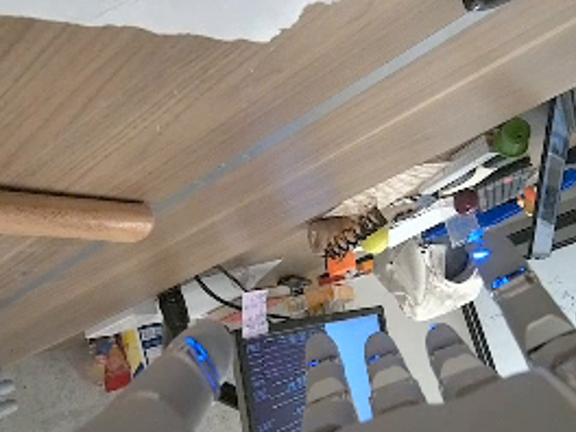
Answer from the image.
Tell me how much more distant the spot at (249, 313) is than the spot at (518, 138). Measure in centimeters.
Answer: 13.7 centimetres
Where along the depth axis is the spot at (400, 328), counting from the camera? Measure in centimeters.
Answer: 214.9 centimetres
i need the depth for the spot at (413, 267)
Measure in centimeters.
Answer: 150.7 centimetres
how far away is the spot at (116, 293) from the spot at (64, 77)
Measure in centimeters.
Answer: 50.8 centimetres
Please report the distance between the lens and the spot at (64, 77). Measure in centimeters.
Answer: 28.8 centimetres
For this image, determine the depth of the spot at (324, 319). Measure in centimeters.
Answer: 104.3 centimetres
